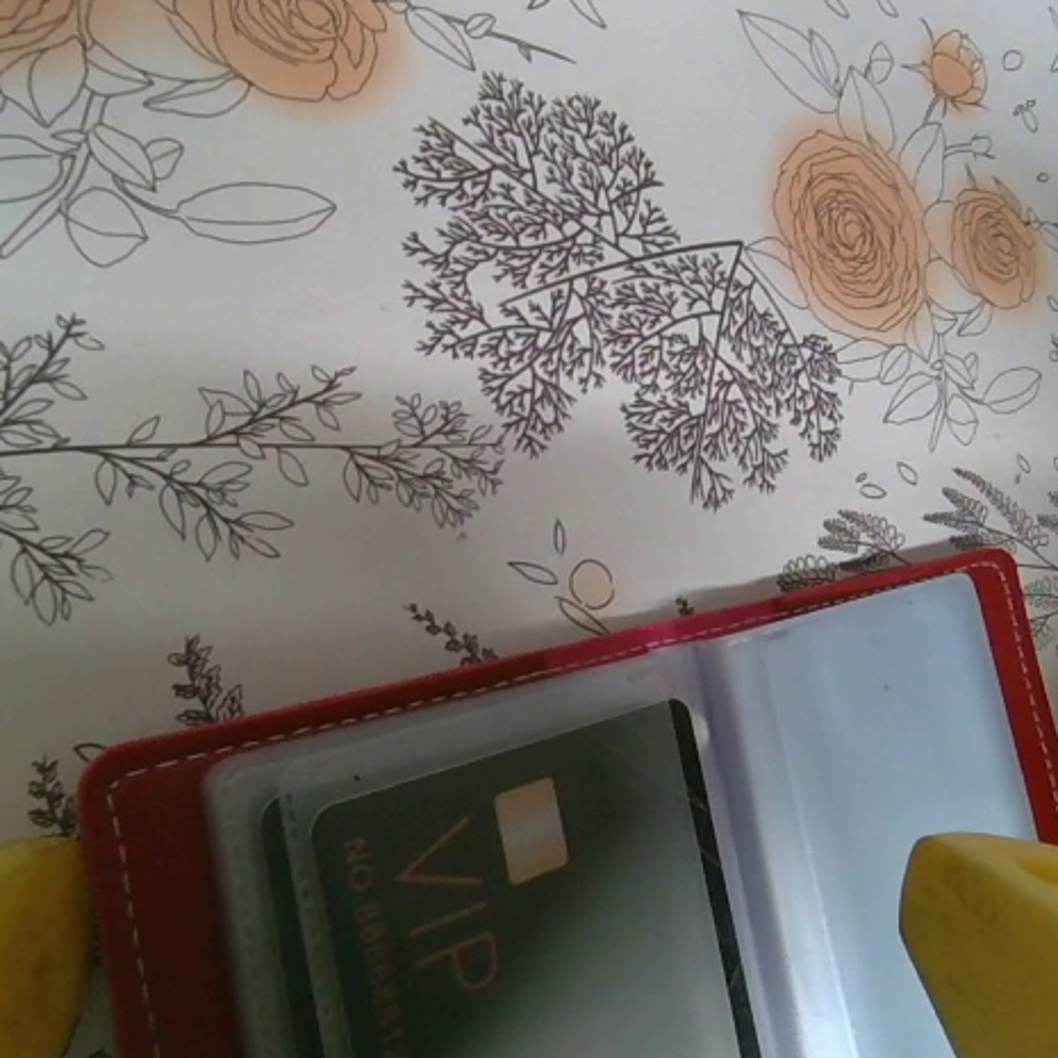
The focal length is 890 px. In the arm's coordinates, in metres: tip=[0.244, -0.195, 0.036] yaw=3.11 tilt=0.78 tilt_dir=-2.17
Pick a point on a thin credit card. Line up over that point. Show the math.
Thin credit card: at (531, 924)
Where the gripper would land: (482, 853)
Gap right in the picture ≈ 0.006 m
Gap up in the picture ≈ -0.009 m
Picture right, in the arm's axes = (cos(yaw), sin(yaw)) = (cos(3.11), sin(3.11)) = (-1.000, 0.032)
Picture up, in the arm's axes = (-sin(yaw), cos(yaw)) = (-0.032, -1.000)
Move = gap right × picture right + gap up × picture up = 0.006 × (-1.000, 0.032) + (-0.009) × (-0.032, -1.000) = (-0.006, 0.009) m
New position = tip + move = (0.244, -0.195) + (-0.006, 0.009) = (0.238, -0.186) m
Distance to move = √((-0.006)² + 0.009²) = 0.011 m
Lined up already (within 0.02 m)? 0.011 < 0.02, so yes
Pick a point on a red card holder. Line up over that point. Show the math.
Red card holder: at (146, 829)
Where the gripper would land: (482, 853)
Gap right in the picture ≈ -0.036 m
Gap up in the picture ≈ 0.005 m
Picture right, in the arm's axes = (cos(yaw), sin(yaw)) = (cos(3.11), sin(3.11)) = (-1.000, 0.032)
Picture up, in the arm's axes = (-sin(yaw), cos(yaw)) = (-0.032, -1.000)
Move = gap right × picture right + gap up × picture up = -0.036 × (-1.000, 0.032) + 0.005 × (-0.032, -1.000) = (0.036, -0.006) m
New position = tip + move = (0.244, -0.195) + (0.036, -0.006) = (0.280, -0.201) m
Distance to move = √(0.036² + (-0.006)²) = 0.036 m
Lined up already (within 0.02 m)? 0.036 ≥ 0.02, so no
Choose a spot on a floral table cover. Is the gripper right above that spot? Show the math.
Floral table cover: at (258, 351)
Where the gripper would land: (482, 853)
Gap right in the picture ≈ -0.026 m
Gap up in the picture ≈ 0.062 m
Picture right, in the arm's axes = (cos(yaw), sin(yaw)) = (cos(3.11), sin(3.11)) = (-1.000, 0.032)
Picture up, in the arm's axes = (-sin(yaw), cos(yaw)) = (-0.032, -1.000)
Move = gap right × picture right + gap up × picture up = -0.026 × (-1.000, 0.032) + 0.062 × (-0.032, -1.000) = (0.024, -0.063) m
New position = tip + move = (0.244, -0.195) + (0.024, -0.063) = (0.268, -0.258) m
Distance to move = √(0.024² + (-0.063)²) = 0.067 m
Lined up (within 0.02 m)? 0.067 ≥ 0.02, so no
